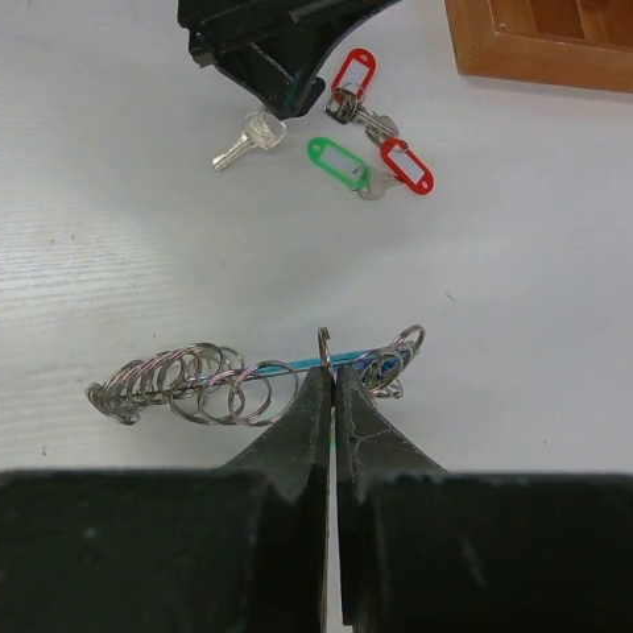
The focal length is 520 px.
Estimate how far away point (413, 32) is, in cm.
39.9
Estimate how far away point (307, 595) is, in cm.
6.6
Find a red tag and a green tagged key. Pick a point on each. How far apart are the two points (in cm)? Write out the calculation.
Red tag: pixel (398, 157), depth ≈ 36.8 cm
Green tagged key: pixel (329, 154), depth ≈ 35.2 cm
Offset in the image plane ≈ 5.0 cm
Depth offset = 36.8 - 35.2 = 1.6 cm
Straight-line distance = sqrt(offset in the image plane^2 + depth offset^2) = sqrt(5.0^2 + 1.6^2) = 5.2 cm
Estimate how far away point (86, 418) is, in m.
0.275
